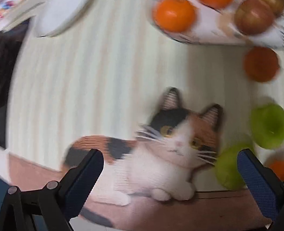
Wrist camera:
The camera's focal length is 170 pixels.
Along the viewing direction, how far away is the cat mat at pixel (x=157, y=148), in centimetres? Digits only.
22.5
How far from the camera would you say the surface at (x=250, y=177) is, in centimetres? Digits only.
7.9
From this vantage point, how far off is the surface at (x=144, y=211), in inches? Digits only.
8.6
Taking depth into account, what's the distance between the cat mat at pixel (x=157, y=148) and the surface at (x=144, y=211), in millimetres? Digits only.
101
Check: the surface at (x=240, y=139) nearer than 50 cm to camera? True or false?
True.
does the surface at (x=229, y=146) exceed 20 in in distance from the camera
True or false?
False.
